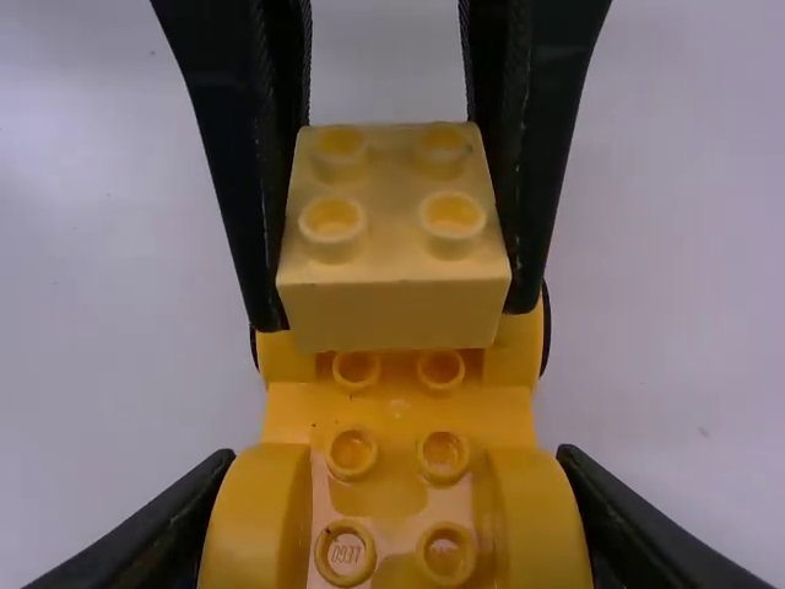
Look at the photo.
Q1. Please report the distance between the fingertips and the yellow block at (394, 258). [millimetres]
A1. 47 millimetres

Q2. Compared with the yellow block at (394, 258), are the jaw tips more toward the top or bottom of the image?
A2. bottom

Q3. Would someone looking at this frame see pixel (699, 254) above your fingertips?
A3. yes

